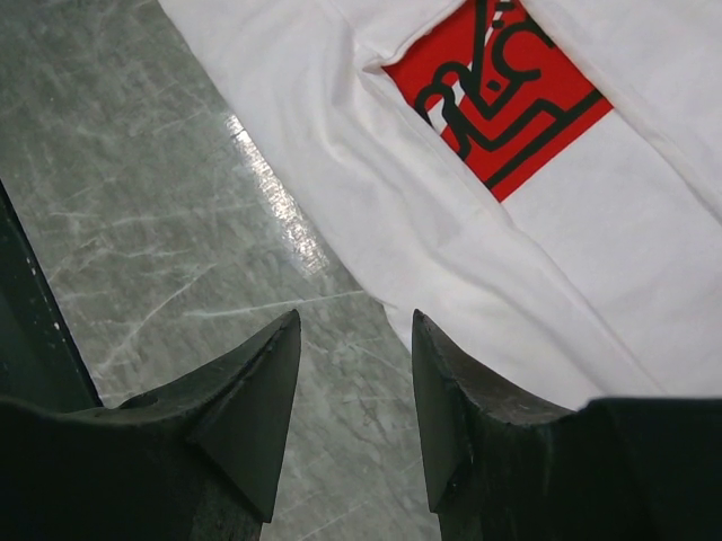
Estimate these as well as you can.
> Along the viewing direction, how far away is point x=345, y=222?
30 centimeters.
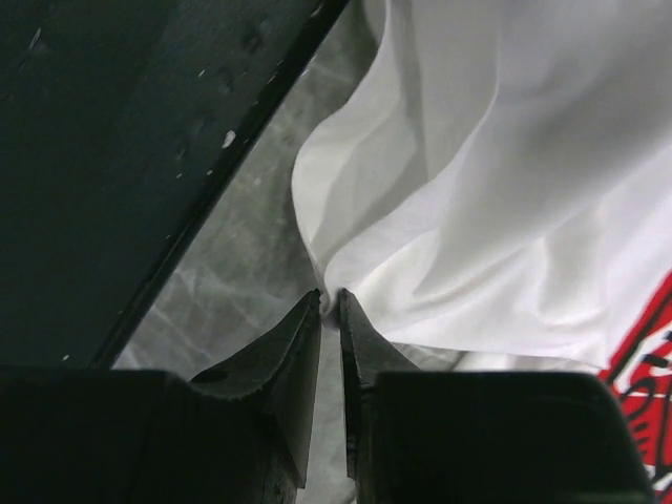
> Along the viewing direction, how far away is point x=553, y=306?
19 centimeters.
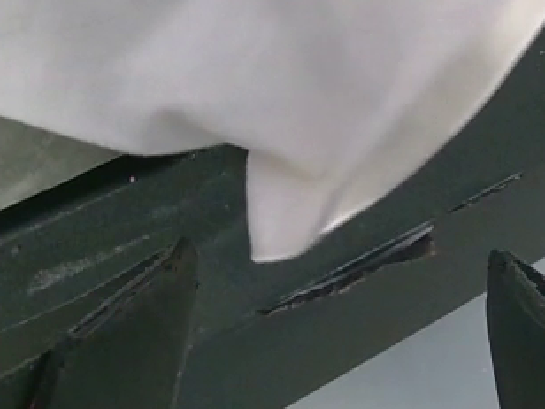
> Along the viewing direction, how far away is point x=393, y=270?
23 centimeters.
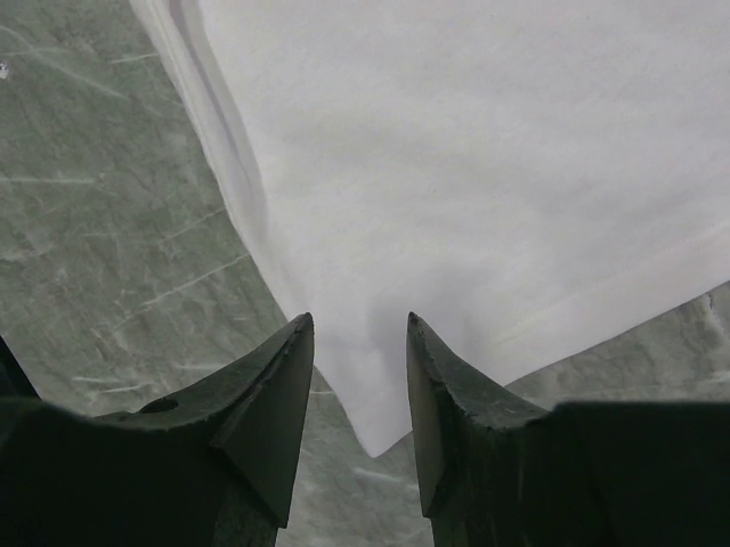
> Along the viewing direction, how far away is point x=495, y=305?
20 centimeters.
